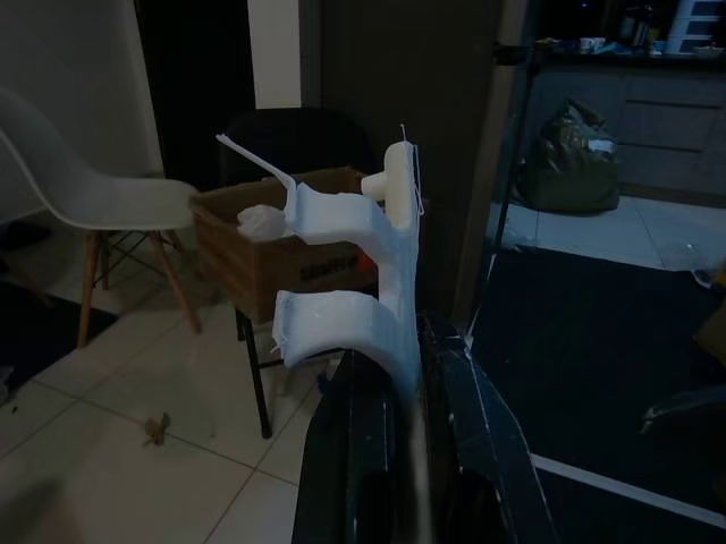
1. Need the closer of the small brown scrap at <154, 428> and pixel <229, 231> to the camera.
pixel <229, 231>
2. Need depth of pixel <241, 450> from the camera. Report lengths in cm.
approximately 100.7 centimeters
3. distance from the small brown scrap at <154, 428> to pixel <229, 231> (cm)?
approximately 53.4 centimeters
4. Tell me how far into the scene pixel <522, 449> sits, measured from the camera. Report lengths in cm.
approximately 6.6 centimeters
